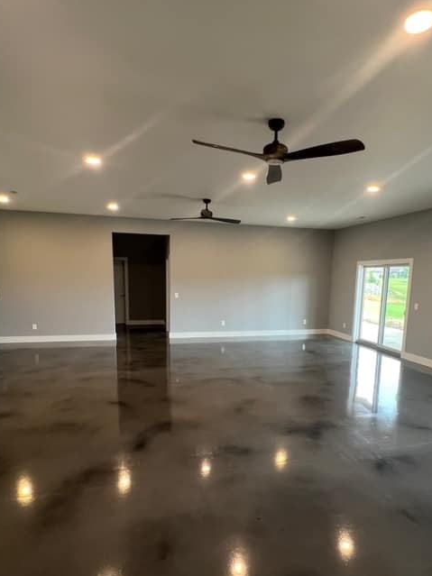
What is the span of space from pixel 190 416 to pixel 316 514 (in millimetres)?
1983

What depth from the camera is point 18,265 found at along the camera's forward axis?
818 centimetres

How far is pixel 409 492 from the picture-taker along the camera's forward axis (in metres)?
2.56

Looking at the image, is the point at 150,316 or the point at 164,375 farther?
the point at 150,316

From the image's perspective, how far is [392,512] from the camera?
2.34 metres

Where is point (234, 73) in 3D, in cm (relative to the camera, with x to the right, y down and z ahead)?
(13, -135, 253)

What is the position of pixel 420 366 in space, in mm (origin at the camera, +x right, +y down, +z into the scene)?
(3789, 1467, 6373)

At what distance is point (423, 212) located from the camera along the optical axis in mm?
6797

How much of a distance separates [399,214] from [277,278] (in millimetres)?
3219

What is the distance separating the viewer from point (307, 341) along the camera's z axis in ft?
28.8

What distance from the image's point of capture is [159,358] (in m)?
6.98

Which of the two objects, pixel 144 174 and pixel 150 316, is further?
pixel 150 316

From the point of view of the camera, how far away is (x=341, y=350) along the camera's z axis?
25.5ft

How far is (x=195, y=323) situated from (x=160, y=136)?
5.83 meters

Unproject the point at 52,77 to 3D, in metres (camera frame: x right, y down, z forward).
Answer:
(-1.07, -1.37, 2.69)

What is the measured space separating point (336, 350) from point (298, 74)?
6.33m

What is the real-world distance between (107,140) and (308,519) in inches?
147

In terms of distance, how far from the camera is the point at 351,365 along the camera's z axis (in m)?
6.48

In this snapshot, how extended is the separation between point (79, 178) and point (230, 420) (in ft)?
12.4

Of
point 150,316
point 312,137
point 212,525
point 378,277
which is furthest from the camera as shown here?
point 150,316

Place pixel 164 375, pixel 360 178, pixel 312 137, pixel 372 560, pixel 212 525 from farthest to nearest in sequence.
pixel 164 375, pixel 360 178, pixel 312 137, pixel 212 525, pixel 372 560

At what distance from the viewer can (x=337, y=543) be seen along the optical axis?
2.07m

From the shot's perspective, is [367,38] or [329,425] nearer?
[367,38]
